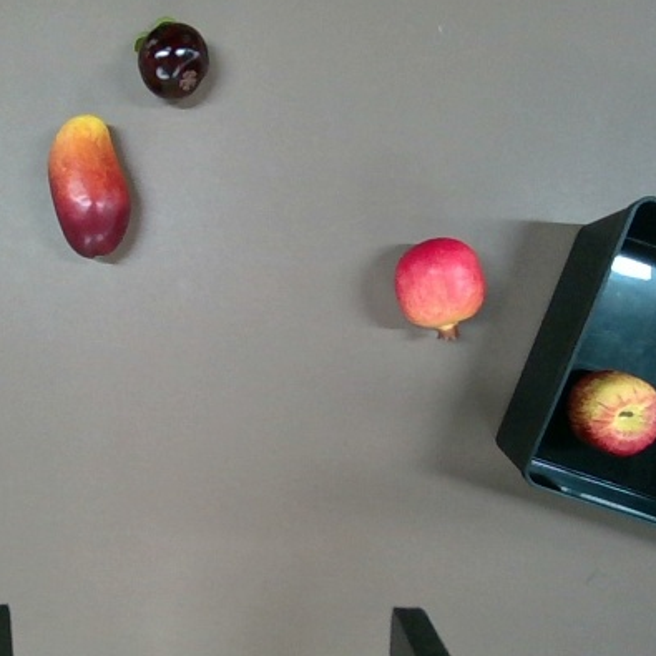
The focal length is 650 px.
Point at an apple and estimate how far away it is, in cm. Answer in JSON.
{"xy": [615, 412], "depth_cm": 55.0}
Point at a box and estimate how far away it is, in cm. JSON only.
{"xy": [560, 349], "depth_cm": 53.8}
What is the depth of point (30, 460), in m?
0.648
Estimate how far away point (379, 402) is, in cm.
62.1
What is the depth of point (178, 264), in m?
0.609
